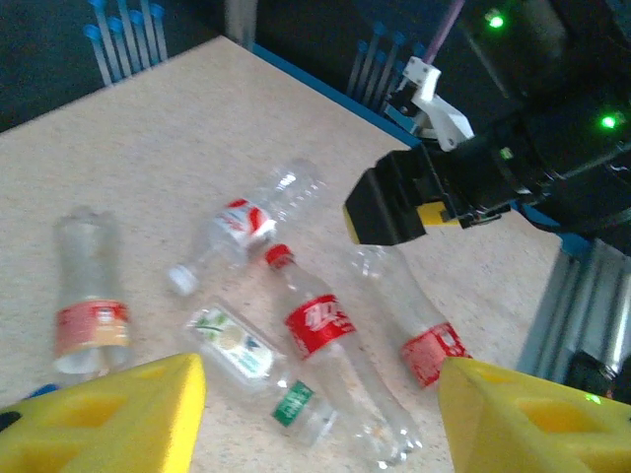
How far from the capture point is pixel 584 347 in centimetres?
47.7

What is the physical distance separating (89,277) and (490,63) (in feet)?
1.241

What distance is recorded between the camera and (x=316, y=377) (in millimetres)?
379

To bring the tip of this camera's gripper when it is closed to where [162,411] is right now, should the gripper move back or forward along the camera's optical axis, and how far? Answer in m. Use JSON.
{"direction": "back", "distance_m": 0.022}

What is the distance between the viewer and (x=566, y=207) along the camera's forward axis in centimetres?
59.3

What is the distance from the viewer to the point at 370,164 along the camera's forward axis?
0.602m

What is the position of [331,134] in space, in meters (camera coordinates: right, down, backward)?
(0.027, -0.166, -0.628)

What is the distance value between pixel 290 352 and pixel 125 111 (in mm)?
437

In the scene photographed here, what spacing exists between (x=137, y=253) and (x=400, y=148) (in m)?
0.433

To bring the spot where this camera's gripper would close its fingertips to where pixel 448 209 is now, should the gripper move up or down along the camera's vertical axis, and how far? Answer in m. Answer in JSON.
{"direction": "up", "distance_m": 0.053}

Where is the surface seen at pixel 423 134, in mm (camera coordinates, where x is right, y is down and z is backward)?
(92, -86, -326)

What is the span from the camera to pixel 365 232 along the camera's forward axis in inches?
11.55

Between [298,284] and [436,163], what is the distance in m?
0.203

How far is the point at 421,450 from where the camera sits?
37.5 cm

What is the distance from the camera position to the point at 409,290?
1.480 feet

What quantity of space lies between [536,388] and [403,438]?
11.71 inches

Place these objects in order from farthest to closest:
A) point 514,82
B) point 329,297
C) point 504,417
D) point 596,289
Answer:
point 596,289
point 329,297
point 514,82
point 504,417

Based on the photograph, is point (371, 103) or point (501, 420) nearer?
point (501, 420)

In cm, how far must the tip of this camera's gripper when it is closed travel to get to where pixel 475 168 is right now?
22.3

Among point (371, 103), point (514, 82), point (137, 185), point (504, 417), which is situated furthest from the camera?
point (371, 103)

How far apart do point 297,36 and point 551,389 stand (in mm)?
744

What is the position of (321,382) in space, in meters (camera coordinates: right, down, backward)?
(0.006, 0.143, -0.373)

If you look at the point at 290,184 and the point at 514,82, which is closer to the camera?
the point at 514,82

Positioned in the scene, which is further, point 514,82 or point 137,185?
point 137,185

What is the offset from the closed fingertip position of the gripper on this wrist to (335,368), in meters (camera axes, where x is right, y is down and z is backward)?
(0.018, 0.092, -0.272)

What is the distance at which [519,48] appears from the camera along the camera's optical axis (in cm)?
21.9

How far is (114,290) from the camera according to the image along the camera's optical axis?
367mm
